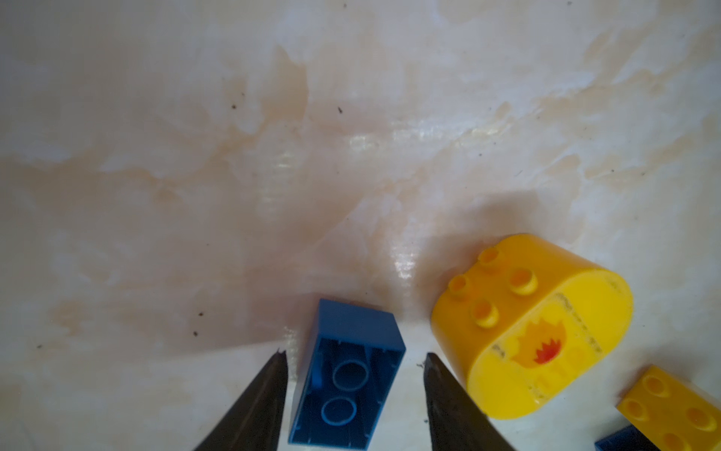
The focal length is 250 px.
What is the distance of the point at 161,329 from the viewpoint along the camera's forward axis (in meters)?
0.101

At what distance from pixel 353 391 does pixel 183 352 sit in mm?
73

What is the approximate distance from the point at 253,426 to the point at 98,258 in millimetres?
80

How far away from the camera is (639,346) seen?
0.136m

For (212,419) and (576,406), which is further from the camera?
(576,406)

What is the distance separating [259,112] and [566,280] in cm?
11.1

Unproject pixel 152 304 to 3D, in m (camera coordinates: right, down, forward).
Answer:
(-0.079, 0.031, 0.098)

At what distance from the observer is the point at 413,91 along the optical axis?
88mm

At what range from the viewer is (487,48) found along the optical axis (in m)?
0.086

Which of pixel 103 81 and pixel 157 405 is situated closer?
pixel 103 81

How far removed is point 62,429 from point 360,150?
16.8cm

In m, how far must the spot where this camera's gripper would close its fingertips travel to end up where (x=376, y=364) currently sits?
0.009

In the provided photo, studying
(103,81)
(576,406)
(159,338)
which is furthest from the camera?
(576,406)

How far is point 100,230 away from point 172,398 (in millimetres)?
74

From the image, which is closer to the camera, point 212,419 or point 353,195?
point 353,195

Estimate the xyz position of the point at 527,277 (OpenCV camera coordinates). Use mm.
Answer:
(57, 18, 84)

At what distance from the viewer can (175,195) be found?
0.088 m

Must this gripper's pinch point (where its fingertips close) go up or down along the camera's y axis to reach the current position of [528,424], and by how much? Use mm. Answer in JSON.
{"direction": "down", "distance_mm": 57}

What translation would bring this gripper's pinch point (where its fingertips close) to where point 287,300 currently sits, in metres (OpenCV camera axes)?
(-0.027, -0.020, 0.010)

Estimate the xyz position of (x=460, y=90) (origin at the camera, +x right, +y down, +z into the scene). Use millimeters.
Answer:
(37, -43, 89)

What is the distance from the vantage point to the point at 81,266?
0.091 meters

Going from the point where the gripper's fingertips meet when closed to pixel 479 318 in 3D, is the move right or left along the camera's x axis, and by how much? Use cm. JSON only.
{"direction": "right", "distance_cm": 4.3}

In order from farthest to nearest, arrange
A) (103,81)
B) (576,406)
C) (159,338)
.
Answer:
(576,406) → (159,338) → (103,81)

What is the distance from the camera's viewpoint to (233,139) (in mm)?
85

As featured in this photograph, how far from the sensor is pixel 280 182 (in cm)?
9.1

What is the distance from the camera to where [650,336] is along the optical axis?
0.135 meters

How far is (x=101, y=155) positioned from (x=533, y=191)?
157 mm
